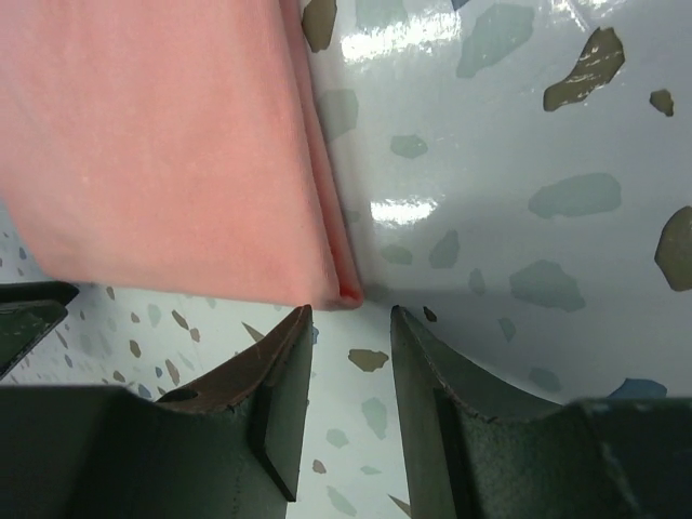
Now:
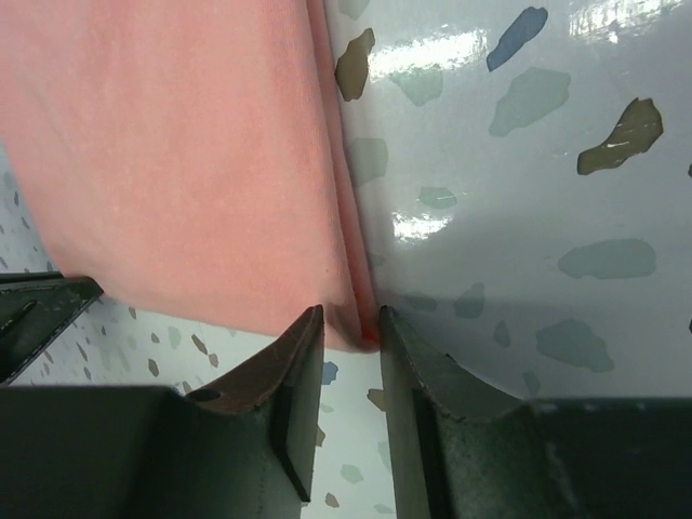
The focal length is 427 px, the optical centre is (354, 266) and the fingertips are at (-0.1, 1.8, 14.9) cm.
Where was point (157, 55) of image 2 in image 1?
[119, 15]
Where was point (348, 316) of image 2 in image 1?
[325, 274]
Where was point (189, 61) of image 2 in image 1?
[153, 17]
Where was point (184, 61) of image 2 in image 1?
[147, 17]
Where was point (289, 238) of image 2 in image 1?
[263, 198]
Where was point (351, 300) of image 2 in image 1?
[328, 256]
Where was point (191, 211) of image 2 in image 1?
[163, 176]
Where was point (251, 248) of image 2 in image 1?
[226, 210]
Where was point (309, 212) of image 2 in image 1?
[282, 169]
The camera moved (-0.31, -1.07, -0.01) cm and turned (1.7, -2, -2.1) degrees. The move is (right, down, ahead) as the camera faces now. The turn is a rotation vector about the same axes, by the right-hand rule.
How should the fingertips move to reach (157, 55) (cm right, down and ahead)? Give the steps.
In image 1: (119, 15)
Lens distortion: small
Corrected for the turn = (119, 15) rotated by (-1.7, 2, 2.1) degrees = (151, 28)
Parallax in y = 28 - 55 = -27 px
Pixels from centre = 28 - 266 = -238 px
Depth = (focal length * move down - pixels from centre * move ahead) / parallax = (427 * (-1.07) - (-238) * (-0.01)) / (-27) = (-456.89 - 2.38) / (-27) = -459.27 / (-27) = 17.0 cm
Right of the camera ~ -8.0 cm
Down from the camera ~ -8.5 cm
Offset = (right, down, depth) - fingertips = (-8.0, -8.5, 17.0) - (-0.1, 1.8, 14.9) = (-7.9, -10.3, 2.1) cm
Between the fingers? no
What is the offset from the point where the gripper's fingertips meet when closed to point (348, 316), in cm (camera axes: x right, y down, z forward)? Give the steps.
In image 1: (325, 274)
Lens distortion: small
Corrected for the turn = (325, 274) rotated by (-1.7, 2, 2.1) degrees = (339, 286)
Parallax in y = 286 - 316 = -30 px
Pixels from centre = 286 - 266 = 20 px
Depth = (focal length * move down - pixels from centre * move ahead) / parallax = (427 * (-1.07) - 20 * (-0.01)) / (-30) = (-456.89 - (-0.2)) / (-30) = -456.69 / (-30) = 15.2 cm
Right of the camera = (x - centre x) * depth / focal length = (348 - 354) * 15.2 / 427 = -0.2 cm
Down from the camera = (y - centre y) * depth / focal length = (316 - 266) * 15.2 / 427 = 1.8 cm
Offset = (right, down, depth) - fingertips = (-0.2, 1.8, 15.2) - (-0.1, 1.8, 14.9) = (-0.1, 0.0, 0.3) cm
Between the fingers? yes
